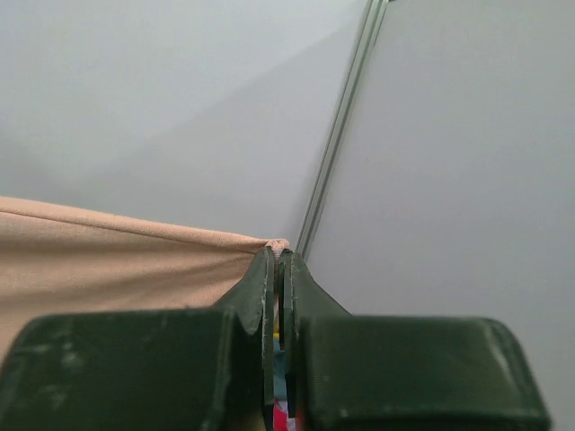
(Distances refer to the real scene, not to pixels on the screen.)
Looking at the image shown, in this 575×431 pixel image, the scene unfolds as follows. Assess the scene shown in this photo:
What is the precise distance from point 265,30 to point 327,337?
2.616 feet

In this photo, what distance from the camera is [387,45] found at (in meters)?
0.714

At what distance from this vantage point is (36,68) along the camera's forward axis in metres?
0.668

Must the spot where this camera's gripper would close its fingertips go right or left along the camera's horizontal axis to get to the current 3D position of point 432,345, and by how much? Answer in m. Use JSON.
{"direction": "right", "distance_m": 0.016}

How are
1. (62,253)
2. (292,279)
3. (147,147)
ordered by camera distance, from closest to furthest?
1. (292,279)
2. (62,253)
3. (147,147)

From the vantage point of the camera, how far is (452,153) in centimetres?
49.1

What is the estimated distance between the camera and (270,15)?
28.15 inches

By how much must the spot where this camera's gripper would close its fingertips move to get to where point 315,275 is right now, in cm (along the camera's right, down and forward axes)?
(6.9, 12.9, 71.4)

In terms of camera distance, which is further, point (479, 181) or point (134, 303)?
point (479, 181)

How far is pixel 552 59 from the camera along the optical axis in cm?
38.0

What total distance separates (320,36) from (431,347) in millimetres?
822

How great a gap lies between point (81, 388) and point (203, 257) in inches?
5.50

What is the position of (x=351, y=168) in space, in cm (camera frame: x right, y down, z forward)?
(13.6, -10.2, 76.5)

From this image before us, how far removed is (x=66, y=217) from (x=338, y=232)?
66.1cm

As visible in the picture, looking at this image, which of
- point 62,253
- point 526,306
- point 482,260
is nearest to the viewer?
point 62,253

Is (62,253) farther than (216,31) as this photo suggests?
No

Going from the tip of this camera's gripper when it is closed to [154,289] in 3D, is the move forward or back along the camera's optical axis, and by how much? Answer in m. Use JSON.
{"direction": "forward", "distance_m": 0.024}

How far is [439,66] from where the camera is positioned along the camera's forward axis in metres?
0.550

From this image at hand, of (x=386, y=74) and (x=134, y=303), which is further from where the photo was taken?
(x=386, y=74)

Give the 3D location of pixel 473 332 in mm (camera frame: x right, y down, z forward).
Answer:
(18, 11, 33)

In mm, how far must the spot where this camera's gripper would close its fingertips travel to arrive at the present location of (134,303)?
84

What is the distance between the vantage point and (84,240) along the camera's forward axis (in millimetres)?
155

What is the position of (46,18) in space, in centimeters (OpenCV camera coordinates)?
(-44.7, -36.3, 64.2)

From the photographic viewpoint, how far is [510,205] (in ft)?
1.304

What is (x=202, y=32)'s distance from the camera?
0.703 m

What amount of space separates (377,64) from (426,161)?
0.312 m

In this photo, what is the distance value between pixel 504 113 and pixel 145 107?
65.2cm
